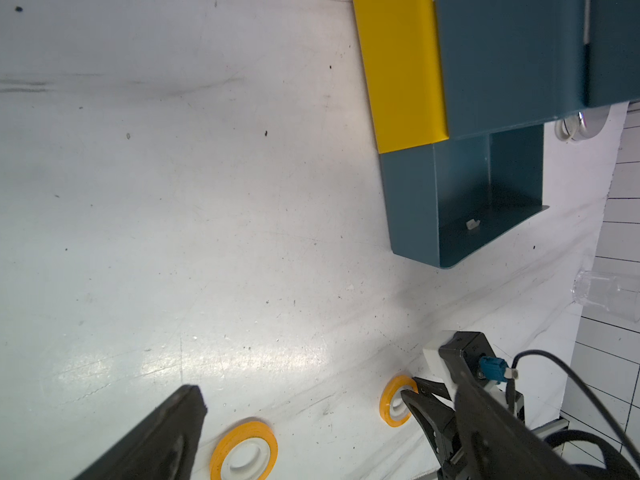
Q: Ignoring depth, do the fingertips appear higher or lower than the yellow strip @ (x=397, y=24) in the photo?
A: lower
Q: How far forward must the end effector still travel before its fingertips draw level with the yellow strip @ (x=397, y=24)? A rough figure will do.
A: 18 centimeters
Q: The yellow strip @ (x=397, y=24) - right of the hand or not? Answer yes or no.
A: yes
